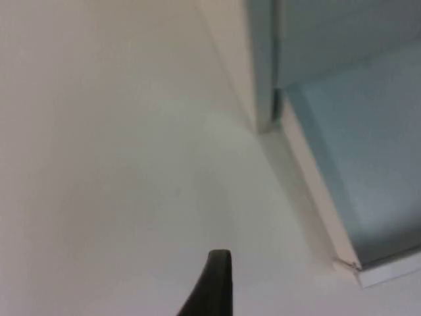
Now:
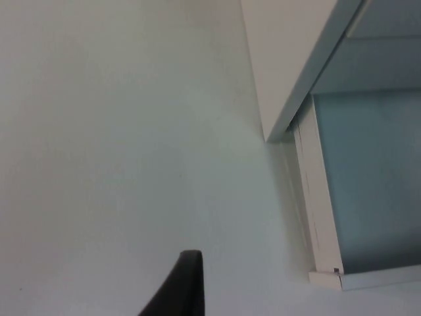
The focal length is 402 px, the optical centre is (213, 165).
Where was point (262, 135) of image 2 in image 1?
[252, 129]
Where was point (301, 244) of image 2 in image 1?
[317, 234]
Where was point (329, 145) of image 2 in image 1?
[324, 120]
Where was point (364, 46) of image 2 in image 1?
[309, 36]
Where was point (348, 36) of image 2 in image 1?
[284, 36]
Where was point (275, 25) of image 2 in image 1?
[223, 21]
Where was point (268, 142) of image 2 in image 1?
[259, 134]
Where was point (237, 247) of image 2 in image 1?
[252, 254]
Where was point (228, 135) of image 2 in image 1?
[217, 139]
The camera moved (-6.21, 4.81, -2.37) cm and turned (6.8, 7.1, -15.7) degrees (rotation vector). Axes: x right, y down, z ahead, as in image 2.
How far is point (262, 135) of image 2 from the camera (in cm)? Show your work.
In image 1: (252, 129)
Lens distortion: small
Without the rotation = (252, 129) rotated by (-6.8, -7.1, 15.7) degrees = (204, 181)
Shift in x = 204 - 262 = -58 px
Pixels from centre = 204 - 213 = -9 px
Depth = (focal length * move right - pixels from centre * move ahead) / shift = (402 * (-6.21) - (-9) * (-2.37)) / (-58) = (-2496.42 - 21.33) / (-58) = -2517.75 / (-58) = 43.4 cm
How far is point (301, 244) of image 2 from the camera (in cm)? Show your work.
In image 1: (317, 234)
Lens distortion: small
Without the rotation = (317, 234) rotated by (-6.8, -7.1, 15.7) degrees = (239, 301)
Shift in x = 239 - 301 = -62 px
Pixels from centre = 239 - 213 = 26 px
Depth = (focal length * move right - pixels from centre * move ahead) / shift = (402 * (-6.21) - 26 * (-2.37)) / (-62) = (-2496.42 - (-61.62)) / (-62) = -2434.8 / (-62) = 39.3 cm
